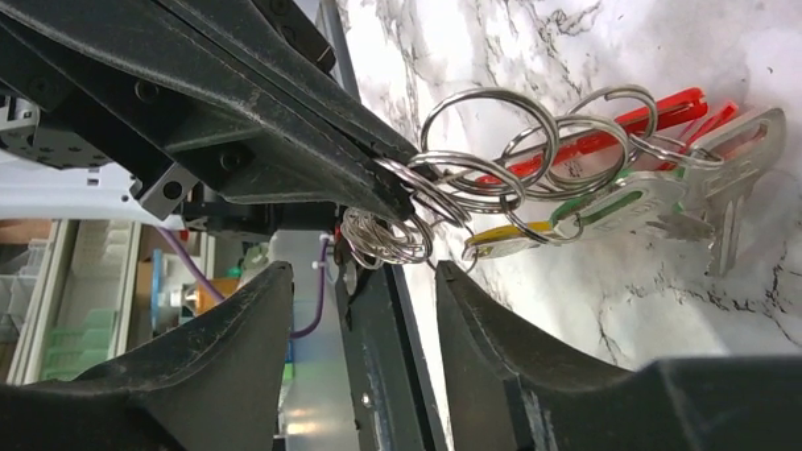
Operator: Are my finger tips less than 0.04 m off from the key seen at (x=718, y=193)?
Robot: No.
